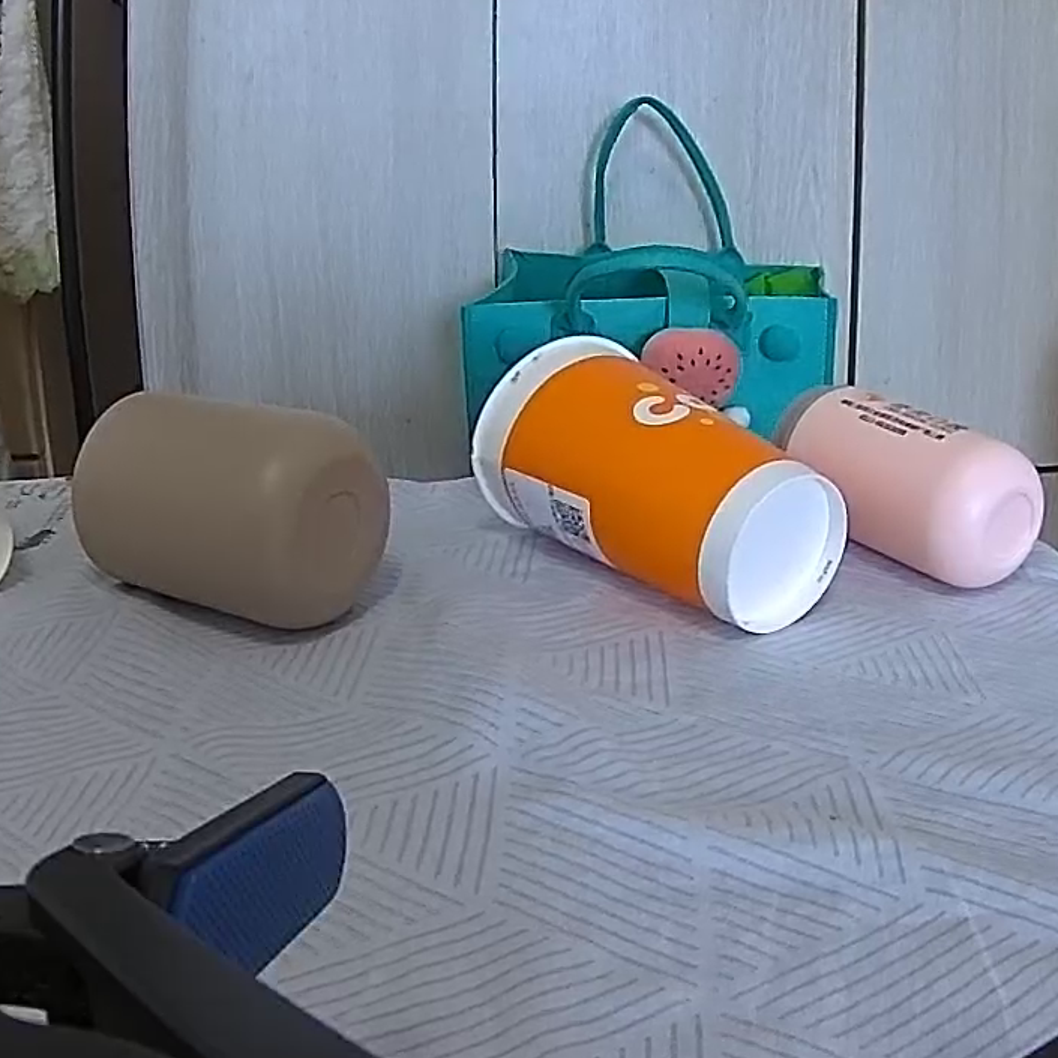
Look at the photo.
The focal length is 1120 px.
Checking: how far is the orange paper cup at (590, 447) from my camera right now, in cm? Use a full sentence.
The camera sees the orange paper cup at (590, 447) at a depth of 40.9 cm.
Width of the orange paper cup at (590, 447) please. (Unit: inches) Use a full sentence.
A gripper closing on the orange paper cup at (590, 447) needs an opening of about 2.7 in.
